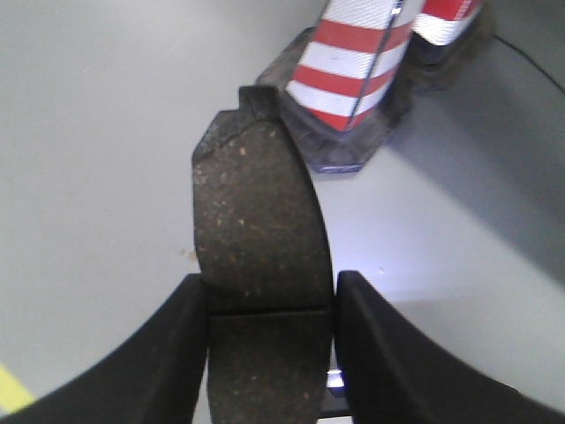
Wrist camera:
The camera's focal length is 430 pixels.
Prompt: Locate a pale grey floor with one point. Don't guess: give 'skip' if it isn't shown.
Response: (x=96, y=132)

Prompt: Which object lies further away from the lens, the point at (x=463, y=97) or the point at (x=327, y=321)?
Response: the point at (x=463, y=97)

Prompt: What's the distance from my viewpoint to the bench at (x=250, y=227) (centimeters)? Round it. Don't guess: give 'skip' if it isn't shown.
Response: skip

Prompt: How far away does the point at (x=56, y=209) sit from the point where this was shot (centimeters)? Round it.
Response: roughly 108 centimeters

